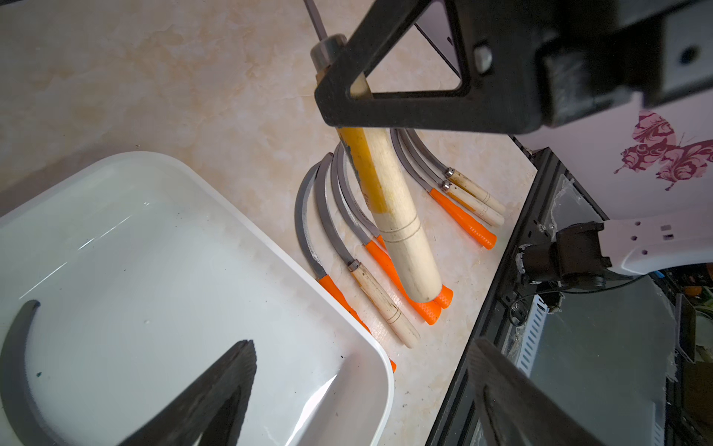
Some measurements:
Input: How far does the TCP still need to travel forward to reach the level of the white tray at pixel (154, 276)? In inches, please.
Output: 5.6 inches in the pointing direction.
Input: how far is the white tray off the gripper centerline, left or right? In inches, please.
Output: My estimate is 8.4 inches to the left.
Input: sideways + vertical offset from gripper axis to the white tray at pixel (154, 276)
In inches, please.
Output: You'd move 8.4 inches to the left and 3.4 inches down.
